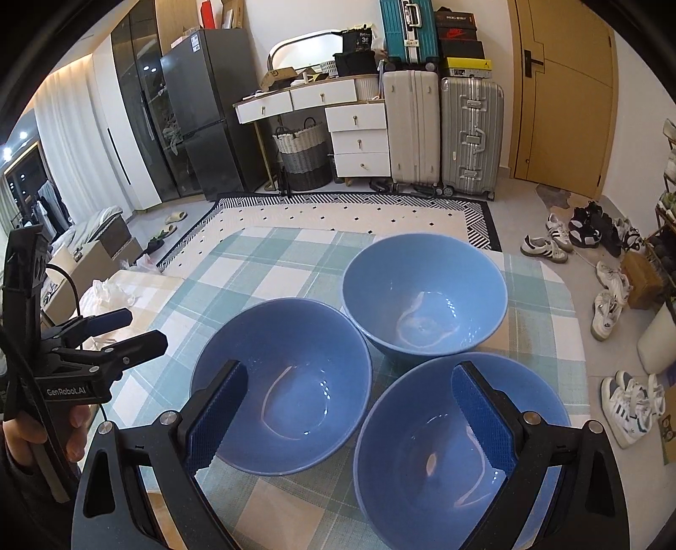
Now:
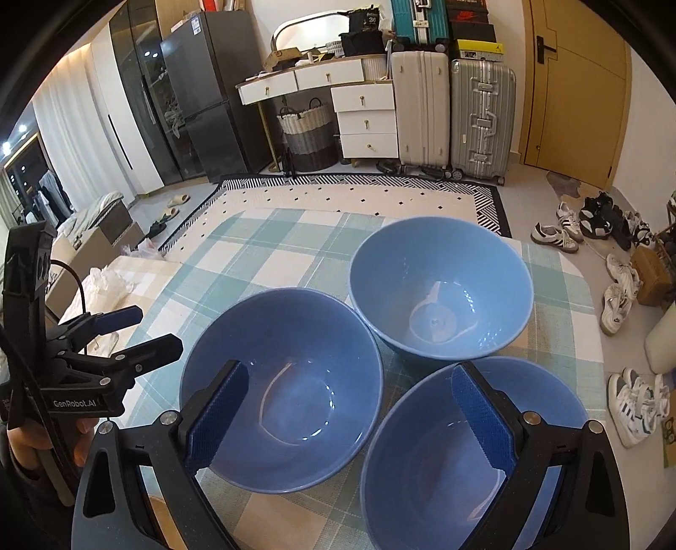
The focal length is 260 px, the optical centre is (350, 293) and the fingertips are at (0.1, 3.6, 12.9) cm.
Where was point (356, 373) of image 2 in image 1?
[349, 371]
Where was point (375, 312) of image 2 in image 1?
[366, 318]
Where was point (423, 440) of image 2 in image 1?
[412, 431]
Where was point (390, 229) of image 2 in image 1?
[380, 245]
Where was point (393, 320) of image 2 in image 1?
[383, 325]
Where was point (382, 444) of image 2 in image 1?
[371, 433]
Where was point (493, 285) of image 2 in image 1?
[473, 293]
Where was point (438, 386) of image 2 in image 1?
[420, 378]
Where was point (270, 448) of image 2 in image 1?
[274, 442]
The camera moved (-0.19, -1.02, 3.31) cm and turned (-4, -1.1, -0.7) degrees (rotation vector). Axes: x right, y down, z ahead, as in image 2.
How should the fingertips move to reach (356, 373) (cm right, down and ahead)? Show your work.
Same point in image 1: (349, 371)
Lens distortion: small
Corrected for the turn = (349, 371) rotated by (4, 1.1, 0.7) degrees = (353, 352)
Parallax in y = 352 - 373 = -21 px
Pixels from centre = 352 - 293 = 59 px
Depth = (focal length * move down - pixels from centre * move ahead) / parallax = (260 * (-1.02) - 59 * 3.31) / (-21) = (-265.2 - 195.29) / (-21) = -460.49 / (-21) = 21.9 cm
Right of the camera ~ 0.5 cm
Down from the camera ~ 7.0 cm
Offset = (right, down, depth) - fingertips = (0.5, 7.0, 21.9) - (0.1, 3.6, 12.9) = (0.4, 3.4, 9.0) cm
If I closed now, would that point be between the fingertips? no
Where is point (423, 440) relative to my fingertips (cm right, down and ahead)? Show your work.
Same point in image 1: (412, 431)
Lens distortion: too large to triangulate
Estimated depth ~ 19.5 cm
Right of the camera ~ 6.4 cm
Down from the camera ~ 12.8 cm
Offset = (right, down, depth) - fingertips = (6.4, 12.8, 19.5) - (0.1, 3.6, 12.9) = (6.3, 9.2, 6.6) cm
If I closed now, would that point be between the fingertips? no
